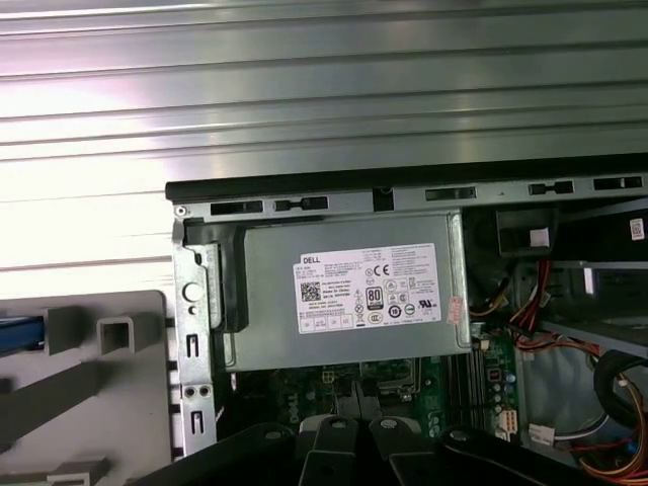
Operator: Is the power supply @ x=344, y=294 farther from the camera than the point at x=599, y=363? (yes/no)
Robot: No.
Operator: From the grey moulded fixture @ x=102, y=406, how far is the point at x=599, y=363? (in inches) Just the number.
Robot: 16.6
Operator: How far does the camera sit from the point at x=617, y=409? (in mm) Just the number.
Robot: 319
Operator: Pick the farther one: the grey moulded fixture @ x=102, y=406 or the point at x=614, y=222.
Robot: grey moulded fixture @ x=102, y=406
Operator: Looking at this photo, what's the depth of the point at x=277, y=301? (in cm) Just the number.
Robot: 21.4
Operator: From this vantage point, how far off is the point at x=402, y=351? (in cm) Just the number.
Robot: 21.6
